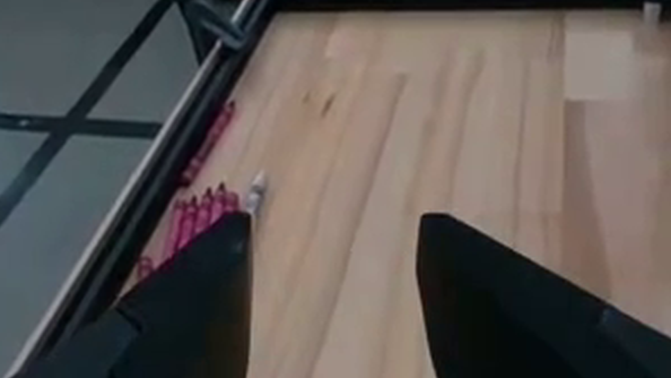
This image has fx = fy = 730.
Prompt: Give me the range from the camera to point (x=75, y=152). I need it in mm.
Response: Roughly 1928 mm.

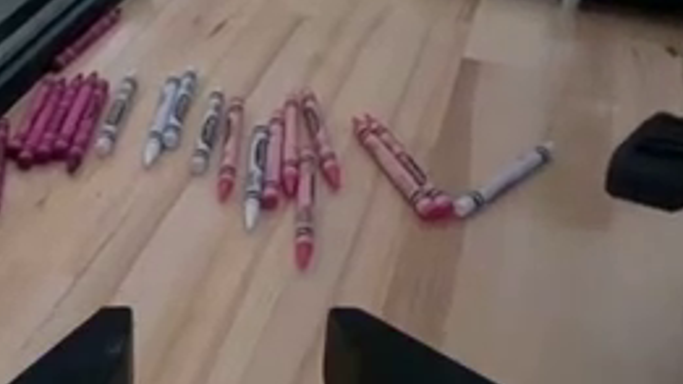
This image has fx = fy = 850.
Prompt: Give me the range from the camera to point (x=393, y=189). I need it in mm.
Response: Roughly 464 mm.

